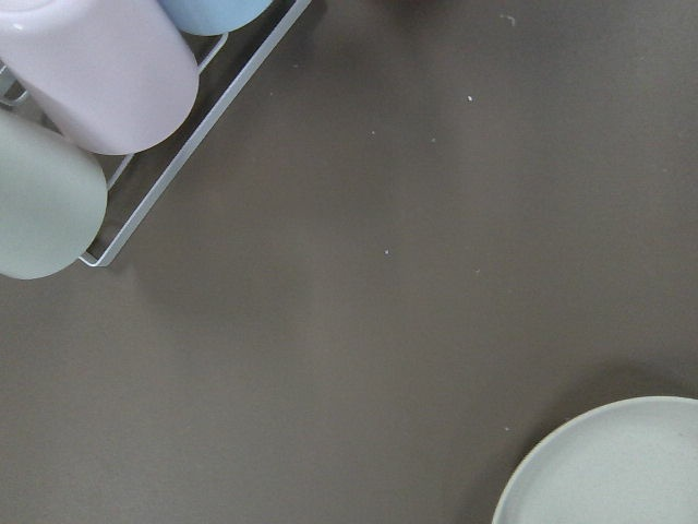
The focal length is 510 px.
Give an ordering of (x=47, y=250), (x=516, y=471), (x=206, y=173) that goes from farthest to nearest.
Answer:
(x=206, y=173) > (x=516, y=471) > (x=47, y=250)

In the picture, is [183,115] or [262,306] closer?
[183,115]

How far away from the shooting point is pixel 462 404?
32.9cm

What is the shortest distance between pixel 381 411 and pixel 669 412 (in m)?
0.180

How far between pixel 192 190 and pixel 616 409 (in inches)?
11.96

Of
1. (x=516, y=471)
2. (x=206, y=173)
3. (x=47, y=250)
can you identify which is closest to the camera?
(x=47, y=250)

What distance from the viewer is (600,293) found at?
1.060 ft

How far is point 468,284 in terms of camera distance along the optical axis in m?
0.327

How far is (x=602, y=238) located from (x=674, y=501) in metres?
0.175

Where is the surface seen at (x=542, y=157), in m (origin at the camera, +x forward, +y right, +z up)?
(0.322, 0.123, 0.068)

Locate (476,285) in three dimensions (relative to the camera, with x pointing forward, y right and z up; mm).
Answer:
(327, 82, -13)

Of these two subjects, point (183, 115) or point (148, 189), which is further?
point (148, 189)

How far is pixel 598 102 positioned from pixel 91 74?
28.7cm

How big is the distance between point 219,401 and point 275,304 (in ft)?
0.245

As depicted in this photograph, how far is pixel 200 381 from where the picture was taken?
0.337m

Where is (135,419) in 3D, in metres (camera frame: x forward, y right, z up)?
(0.340, -0.143, -0.104)

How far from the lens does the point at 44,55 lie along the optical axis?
0.664 ft

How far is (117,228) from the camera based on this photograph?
338 mm

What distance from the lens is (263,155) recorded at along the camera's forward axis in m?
0.332

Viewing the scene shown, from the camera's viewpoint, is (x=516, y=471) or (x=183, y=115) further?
(x=516, y=471)

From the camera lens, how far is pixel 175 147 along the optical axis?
0.334 m

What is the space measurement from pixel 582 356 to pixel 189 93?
28.1cm

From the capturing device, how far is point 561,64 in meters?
0.320
